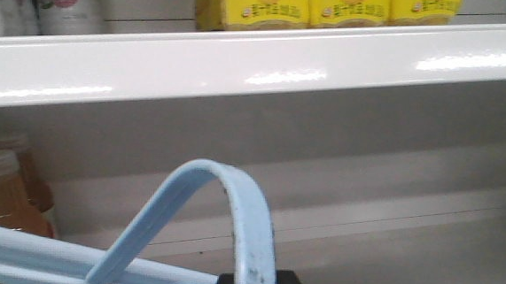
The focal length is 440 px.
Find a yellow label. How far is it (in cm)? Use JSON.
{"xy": [331, 15], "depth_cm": 32.9}
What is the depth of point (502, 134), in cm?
66.8
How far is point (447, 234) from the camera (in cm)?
67.6
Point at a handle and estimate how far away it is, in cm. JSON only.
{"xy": [254, 271], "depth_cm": 10.1}
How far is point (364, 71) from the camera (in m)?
0.244
